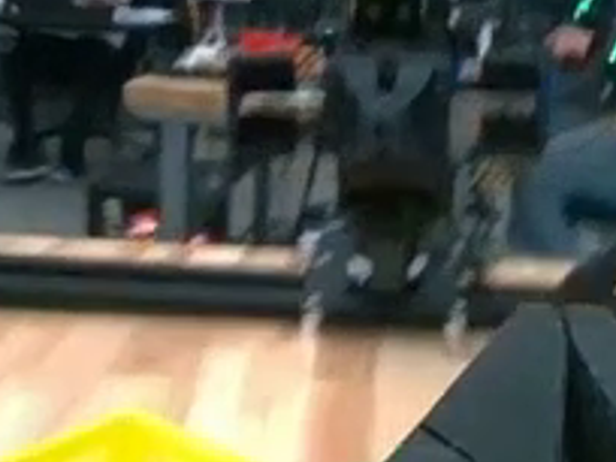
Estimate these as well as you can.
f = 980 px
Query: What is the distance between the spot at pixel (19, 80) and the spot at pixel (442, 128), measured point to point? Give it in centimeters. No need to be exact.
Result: 354 centimetres.
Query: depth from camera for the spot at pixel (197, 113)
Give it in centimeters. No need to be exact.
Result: 194 centimetres.
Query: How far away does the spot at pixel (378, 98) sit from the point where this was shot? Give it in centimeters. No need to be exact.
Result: 54 centimetres.
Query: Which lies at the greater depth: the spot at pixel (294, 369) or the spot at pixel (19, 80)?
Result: The spot at pixel (19, 80).
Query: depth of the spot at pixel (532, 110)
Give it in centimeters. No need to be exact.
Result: 57 centimetres.
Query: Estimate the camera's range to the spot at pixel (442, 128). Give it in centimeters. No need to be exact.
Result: 56 centimetres.
